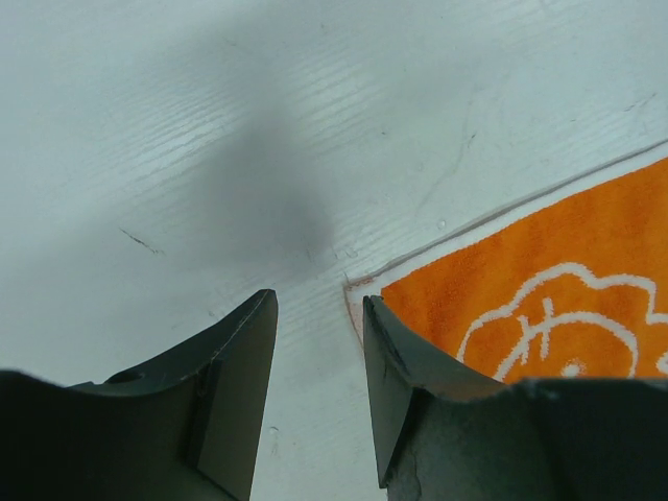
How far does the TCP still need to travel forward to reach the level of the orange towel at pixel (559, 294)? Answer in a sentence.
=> Moving straight along its axis, the tool tip reaches the level of the orange towel at pixel (559, 294) after 3.3 cm.
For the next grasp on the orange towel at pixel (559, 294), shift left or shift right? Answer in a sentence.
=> Measured against the claw, the orange towel at pixel (559, 294) lies right.
